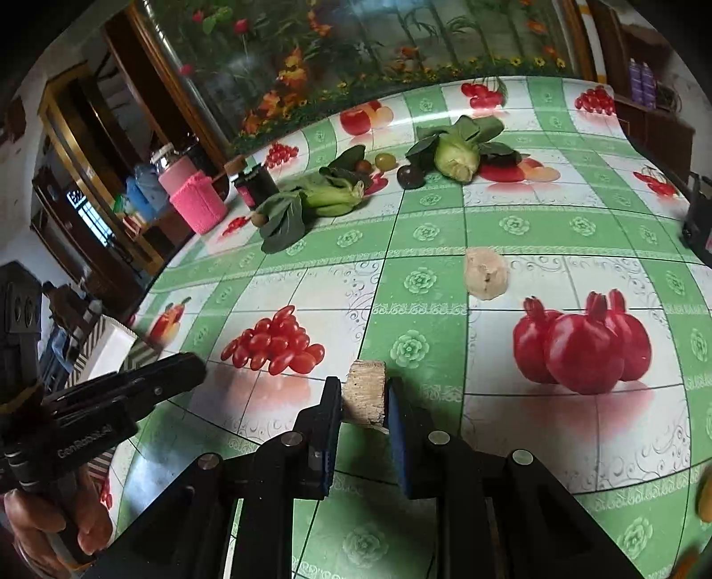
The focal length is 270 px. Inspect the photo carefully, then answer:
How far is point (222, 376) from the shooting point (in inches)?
7.29

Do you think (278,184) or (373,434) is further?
(278,184)

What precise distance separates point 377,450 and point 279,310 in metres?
0.13

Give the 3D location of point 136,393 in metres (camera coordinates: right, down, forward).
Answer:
(-0.111, 0.038, 0.100)

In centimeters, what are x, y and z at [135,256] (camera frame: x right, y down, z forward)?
(-191.7, -52.2, 174.0)

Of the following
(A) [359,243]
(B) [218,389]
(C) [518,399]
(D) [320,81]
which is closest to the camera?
(C) [518,399]

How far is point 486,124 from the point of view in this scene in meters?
0.22

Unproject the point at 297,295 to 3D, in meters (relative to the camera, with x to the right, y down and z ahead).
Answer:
(-0.047, -0.017, 0.208)

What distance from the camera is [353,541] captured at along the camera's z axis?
9.2cm

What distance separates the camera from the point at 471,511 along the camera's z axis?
48 mm

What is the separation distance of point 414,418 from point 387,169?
0.30 metres

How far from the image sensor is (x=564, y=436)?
0.283ft

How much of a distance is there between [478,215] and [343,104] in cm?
111.3

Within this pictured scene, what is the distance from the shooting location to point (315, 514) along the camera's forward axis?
0.10m

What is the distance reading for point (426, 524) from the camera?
0.09 m

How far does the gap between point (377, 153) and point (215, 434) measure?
40.5 centimetres

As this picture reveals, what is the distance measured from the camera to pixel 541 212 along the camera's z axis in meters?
0.17

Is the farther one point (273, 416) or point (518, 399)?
point (273, 416)

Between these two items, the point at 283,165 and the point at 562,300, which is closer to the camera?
the point at 562,300

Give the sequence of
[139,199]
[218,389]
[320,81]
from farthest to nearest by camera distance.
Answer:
[139,199] → [320,81] → [218,389]

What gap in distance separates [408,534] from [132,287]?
407.6 cm

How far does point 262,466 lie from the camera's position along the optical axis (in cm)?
6.5
